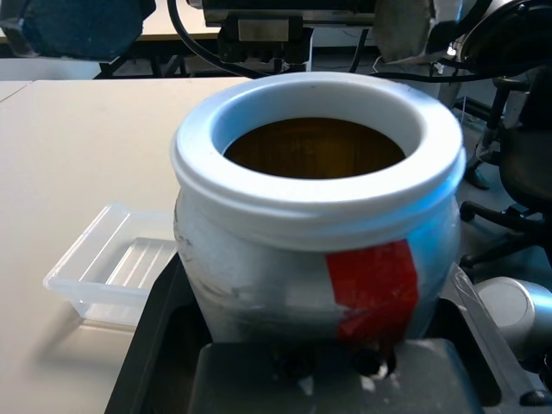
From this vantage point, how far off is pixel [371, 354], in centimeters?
6.2 cm.

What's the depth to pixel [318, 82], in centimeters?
It's roughly 8.4 cm from the lens.

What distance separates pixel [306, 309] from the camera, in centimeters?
Roughly 6.2 cm from the viewpoint.

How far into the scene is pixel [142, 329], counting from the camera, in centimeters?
7.7 cm, roughly.

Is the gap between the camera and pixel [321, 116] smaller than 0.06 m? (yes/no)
no

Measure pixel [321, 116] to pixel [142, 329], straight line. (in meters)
Roughly 0.067 m.

